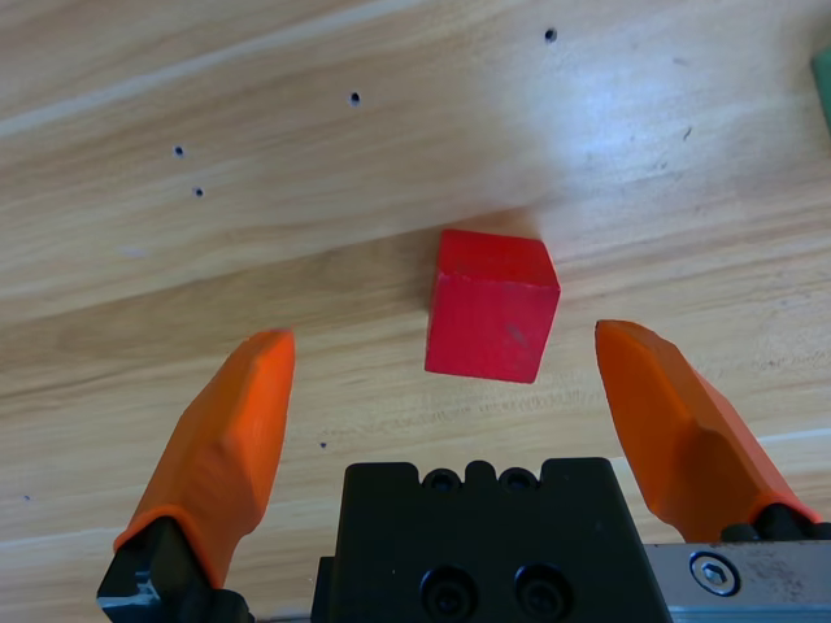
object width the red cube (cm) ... 4.0
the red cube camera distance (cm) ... 16.6
